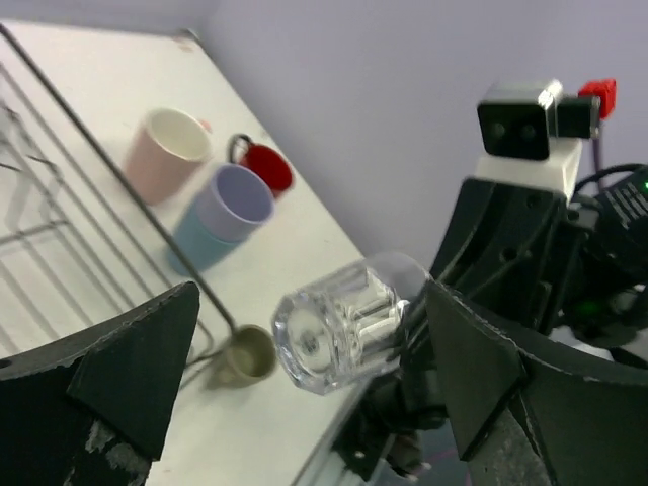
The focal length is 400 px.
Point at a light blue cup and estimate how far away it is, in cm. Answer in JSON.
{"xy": [200, 247], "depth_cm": 45.3}
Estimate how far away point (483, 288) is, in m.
0.197
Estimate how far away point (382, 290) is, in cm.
18.7
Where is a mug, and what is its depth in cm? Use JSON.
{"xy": [174, 129], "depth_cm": 50.0}
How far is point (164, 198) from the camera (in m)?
0.521
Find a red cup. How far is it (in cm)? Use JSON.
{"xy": [259, 159], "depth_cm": 62.8}
